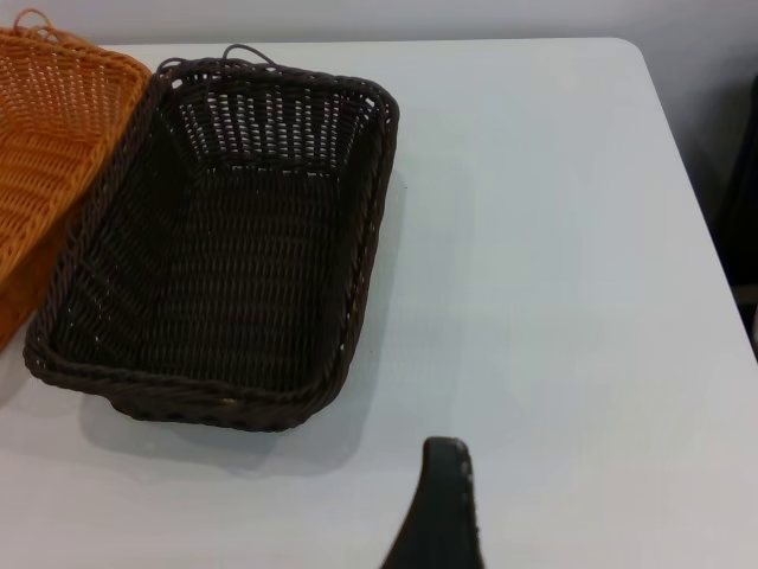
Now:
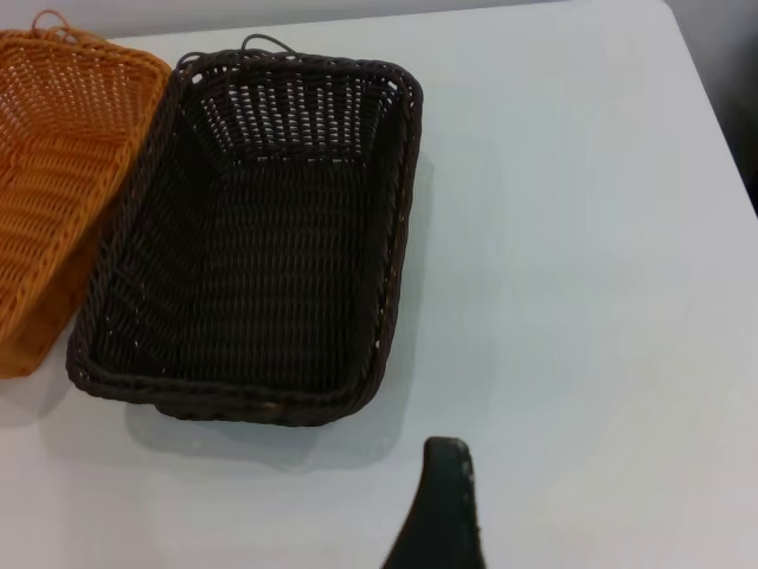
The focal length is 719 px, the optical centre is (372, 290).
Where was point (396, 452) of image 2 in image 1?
[354, 460]
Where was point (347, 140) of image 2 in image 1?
[323, 154]
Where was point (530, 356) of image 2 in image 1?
[492, 371]
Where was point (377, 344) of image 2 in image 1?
[341, 347]
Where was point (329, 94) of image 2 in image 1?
[308, 107]
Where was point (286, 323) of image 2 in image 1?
[251, 327]
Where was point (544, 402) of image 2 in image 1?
[504, 417]
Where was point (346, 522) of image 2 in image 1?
[300, 528]
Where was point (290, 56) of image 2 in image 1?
[271, 67]
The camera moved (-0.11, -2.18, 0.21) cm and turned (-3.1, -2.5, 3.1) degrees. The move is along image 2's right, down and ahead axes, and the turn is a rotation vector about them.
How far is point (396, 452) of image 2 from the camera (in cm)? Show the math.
In image 1: (354, 460)
Lens distortion: small
Corrected for the turn = (354, 460) rotated by (3.1, 2.5, -3.1) degrees = (393, 419)
Shift in y = 419 - 452 = -33 px
Pixels from centre = 419 - 290 = 129 px
Depth = (focal length · move down - pixels from centre · move ahead) / shift = (719 · (-2.18) - 129 · 0.21) / (-33) = (-1567.42 - 27.09) / (-33) = -1594.51 / (-33) = 48.3 cm
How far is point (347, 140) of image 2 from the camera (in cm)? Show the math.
In image 1: (323, 154)
Lens distortion: small
Corrected for the turn = (323, 154) rotated by (3.1, 2.5, -3.1) degrees = (346, 116)
Shift in y = 116 - 140 = -24 px
Pixels from centre = 116 - 290 = -174 px
Depth = (focal length · move down - pixels from centre · move ahead) / shift = (719 · (-2.18) - (-174) · 0.21) / (-24) = (-1567.42 - (-36.54)) / (-24) = -1530.88 / (-24) = 63.8 cm
